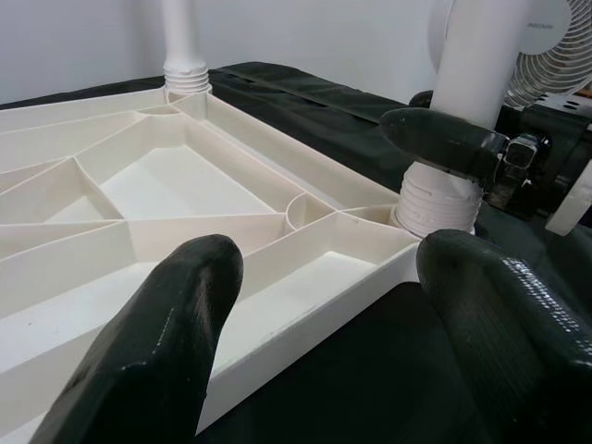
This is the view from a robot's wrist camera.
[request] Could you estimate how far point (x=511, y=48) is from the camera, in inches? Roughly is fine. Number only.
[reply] 7
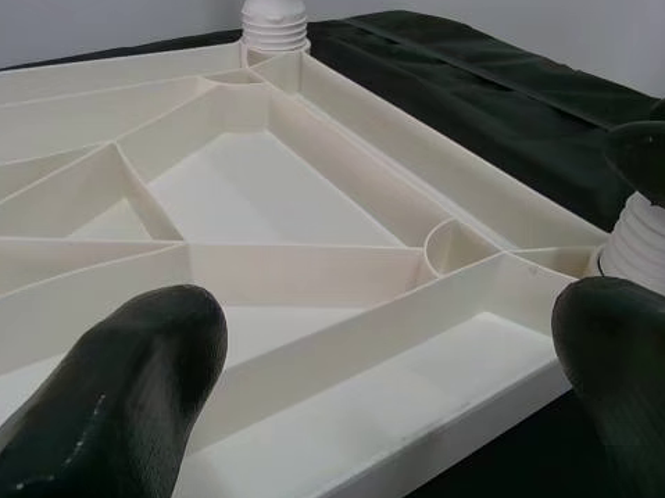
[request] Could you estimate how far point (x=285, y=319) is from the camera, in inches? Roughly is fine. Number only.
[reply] 9
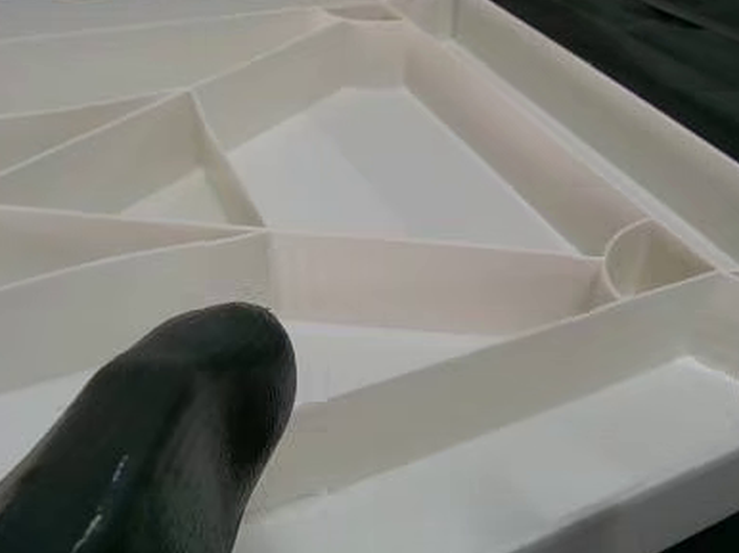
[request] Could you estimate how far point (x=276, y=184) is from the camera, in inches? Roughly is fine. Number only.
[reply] 11
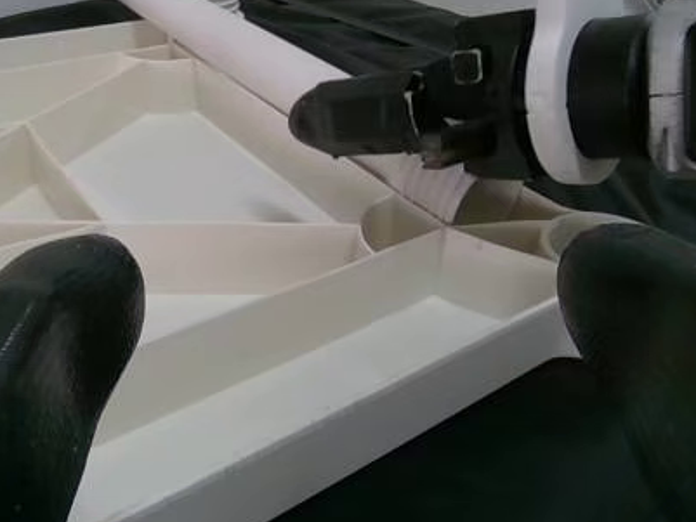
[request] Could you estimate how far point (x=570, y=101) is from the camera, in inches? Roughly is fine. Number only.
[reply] 8
